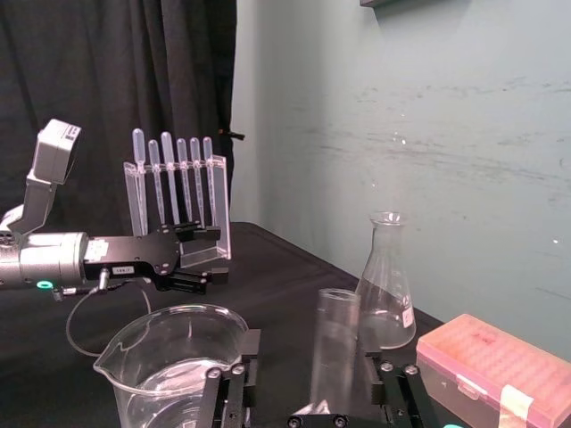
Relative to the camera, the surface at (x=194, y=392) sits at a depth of 0.20 metres.
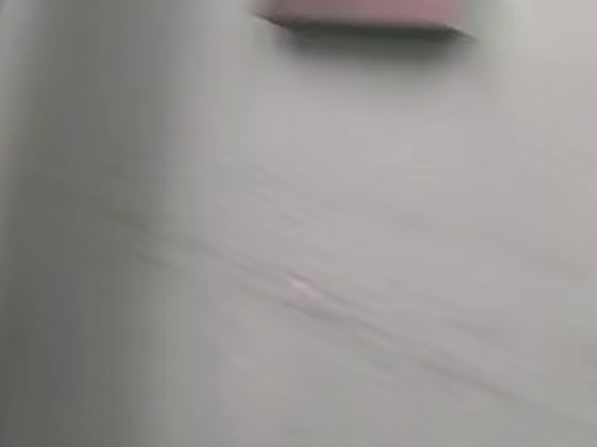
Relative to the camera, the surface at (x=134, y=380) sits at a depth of 1.08 metres.
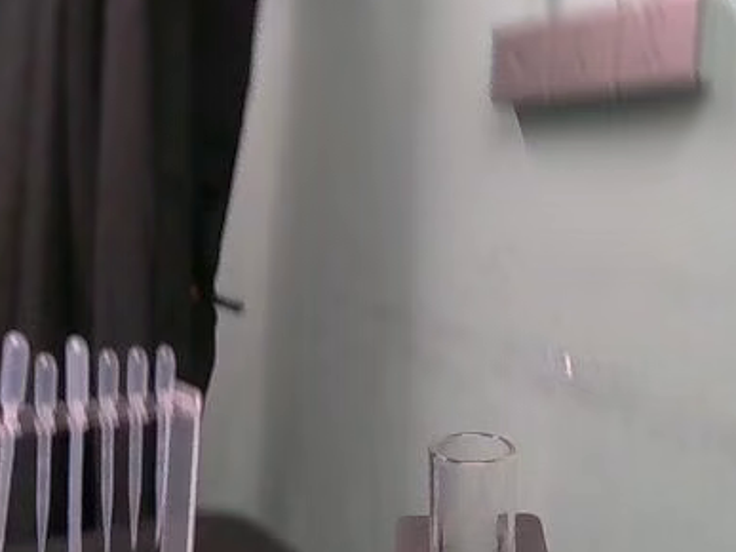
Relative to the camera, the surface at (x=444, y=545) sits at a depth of 0.15 metres.
